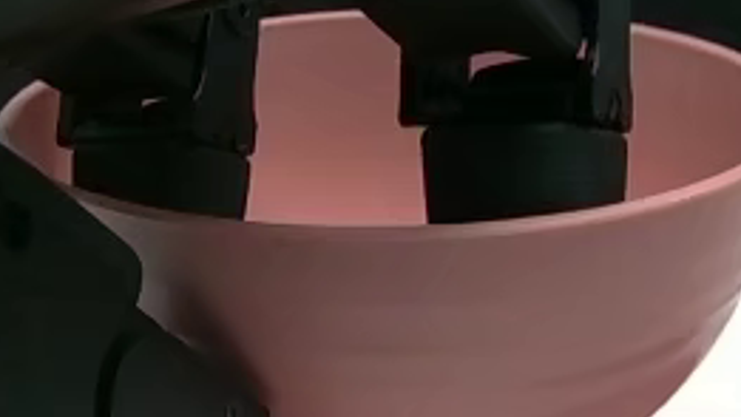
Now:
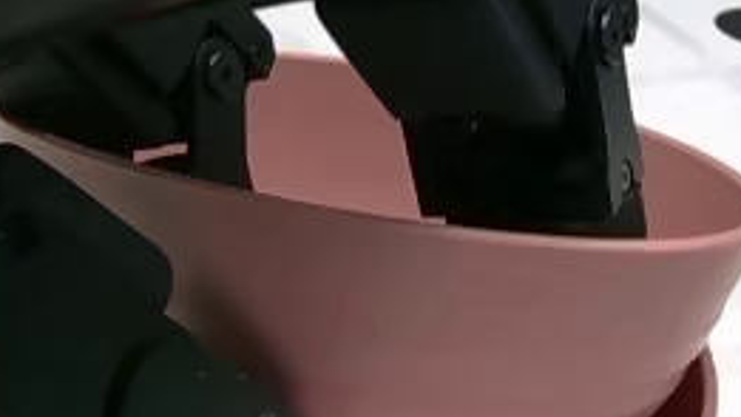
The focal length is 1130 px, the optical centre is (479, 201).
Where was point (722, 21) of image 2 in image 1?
out of view
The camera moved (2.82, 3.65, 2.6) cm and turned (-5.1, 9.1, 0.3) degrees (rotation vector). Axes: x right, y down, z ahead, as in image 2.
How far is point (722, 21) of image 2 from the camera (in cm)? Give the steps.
Same point in image 1: out of view, so can't triangulate
Depth by eye ≈ 55.7 cm
